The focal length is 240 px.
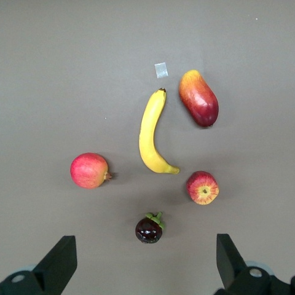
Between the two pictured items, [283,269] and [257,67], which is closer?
[257,67]

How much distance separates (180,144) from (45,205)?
356mm

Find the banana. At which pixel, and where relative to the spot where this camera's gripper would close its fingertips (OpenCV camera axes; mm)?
(151, 135), offset (9, -90, 347)

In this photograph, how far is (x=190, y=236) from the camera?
1.878 ft

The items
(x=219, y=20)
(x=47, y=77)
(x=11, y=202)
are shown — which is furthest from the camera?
(x=11, y=202)

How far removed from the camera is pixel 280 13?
0.484 m

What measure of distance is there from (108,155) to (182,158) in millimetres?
171

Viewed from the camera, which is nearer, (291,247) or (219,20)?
(219,20)

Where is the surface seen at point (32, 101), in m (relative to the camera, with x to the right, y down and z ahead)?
(-0.257, -0.102, 0.549)

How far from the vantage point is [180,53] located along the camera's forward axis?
0.511m

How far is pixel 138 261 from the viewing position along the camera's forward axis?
1.945 feet

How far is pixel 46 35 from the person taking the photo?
52.5cm

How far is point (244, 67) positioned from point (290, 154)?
224 mm

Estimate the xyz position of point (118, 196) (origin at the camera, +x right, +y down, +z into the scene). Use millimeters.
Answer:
(-67, 116, 569)

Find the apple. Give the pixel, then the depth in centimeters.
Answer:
(202, 187), 48.5 centimeters

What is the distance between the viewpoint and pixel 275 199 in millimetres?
543

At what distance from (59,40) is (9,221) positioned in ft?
1.457

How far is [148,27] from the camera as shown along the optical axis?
0.508 metres

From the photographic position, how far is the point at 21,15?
523 mm
